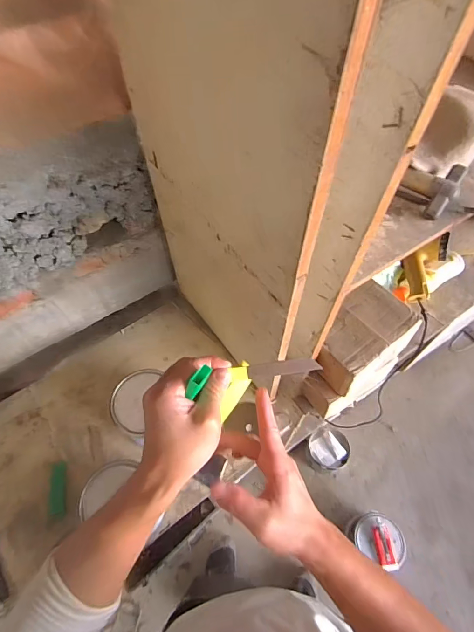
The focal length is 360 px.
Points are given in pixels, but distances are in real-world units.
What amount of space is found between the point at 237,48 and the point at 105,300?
0.671 metres

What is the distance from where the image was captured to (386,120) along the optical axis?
275 mm

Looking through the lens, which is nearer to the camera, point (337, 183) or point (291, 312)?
point (337, 183)

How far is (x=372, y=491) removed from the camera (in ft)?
4.310

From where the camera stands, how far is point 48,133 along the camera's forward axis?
0.531m

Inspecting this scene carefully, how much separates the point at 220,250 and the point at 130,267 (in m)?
0.359

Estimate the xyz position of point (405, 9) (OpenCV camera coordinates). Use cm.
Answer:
(10.6, -19.2, 22.3)

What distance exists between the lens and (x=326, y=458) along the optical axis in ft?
4.278

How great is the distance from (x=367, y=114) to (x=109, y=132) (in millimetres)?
443

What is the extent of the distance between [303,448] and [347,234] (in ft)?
3.722

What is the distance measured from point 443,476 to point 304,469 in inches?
19.66

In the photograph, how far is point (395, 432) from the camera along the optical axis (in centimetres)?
139.2

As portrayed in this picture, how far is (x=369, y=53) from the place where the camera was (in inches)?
10.09

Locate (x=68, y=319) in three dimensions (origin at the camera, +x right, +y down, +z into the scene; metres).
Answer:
(-0.369, 0.006, 0.805)

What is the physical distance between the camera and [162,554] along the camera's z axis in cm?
109.5

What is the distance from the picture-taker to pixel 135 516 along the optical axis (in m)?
0.317

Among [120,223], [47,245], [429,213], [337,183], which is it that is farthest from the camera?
[120,223]

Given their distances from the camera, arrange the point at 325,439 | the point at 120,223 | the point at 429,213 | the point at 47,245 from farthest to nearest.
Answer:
the point at 325,439, the point at 120,223, the point at 47,245, the point at 429,213

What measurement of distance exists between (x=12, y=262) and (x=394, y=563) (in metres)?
1.257

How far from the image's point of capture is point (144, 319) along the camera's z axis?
0.889 m

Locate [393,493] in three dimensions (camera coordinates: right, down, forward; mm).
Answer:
(563, 636, 1302)

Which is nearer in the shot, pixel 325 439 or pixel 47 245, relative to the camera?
pixel 47 245

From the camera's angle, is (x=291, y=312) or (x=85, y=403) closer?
(x=291, y=312)
